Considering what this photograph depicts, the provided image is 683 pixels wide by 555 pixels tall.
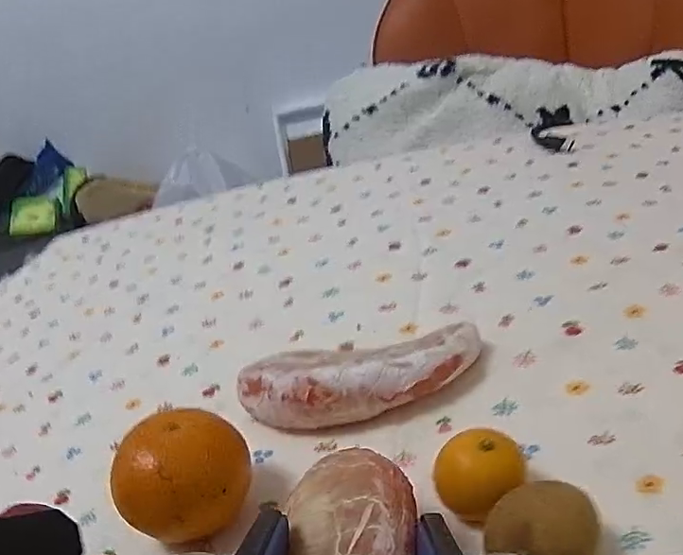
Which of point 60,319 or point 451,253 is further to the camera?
point 60,319

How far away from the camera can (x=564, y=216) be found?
33.2 centimetres

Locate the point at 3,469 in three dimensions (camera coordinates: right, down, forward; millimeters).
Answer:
(-144, 78, 267)

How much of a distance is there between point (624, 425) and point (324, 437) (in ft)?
0.319

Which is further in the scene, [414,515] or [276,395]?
[276,395]

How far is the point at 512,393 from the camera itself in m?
0.225

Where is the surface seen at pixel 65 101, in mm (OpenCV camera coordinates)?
(-748, -494, 1793)

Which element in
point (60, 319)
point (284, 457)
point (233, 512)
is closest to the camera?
point (233, 512)

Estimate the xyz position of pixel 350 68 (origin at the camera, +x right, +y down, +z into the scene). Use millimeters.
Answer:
(20, -502, 1647)

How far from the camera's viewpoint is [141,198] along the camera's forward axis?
1.722 m

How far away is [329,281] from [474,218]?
0.269 feet

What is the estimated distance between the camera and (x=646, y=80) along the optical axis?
687 mm

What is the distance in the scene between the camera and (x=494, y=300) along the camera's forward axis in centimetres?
28.0

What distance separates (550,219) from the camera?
332mm

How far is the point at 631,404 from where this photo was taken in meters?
0.203

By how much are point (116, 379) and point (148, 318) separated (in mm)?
54

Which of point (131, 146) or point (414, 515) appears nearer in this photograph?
point (414, 515)

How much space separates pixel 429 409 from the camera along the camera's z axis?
0.229 m

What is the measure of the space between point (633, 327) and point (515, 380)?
4.9 cm

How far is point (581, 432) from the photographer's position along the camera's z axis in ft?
0.654

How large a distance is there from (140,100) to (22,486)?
1659mm

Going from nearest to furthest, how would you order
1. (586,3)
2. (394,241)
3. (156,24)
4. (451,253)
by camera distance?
(451,253) < (394,241) < (586,3) < (156,24)

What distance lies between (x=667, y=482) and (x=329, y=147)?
74.8 cm
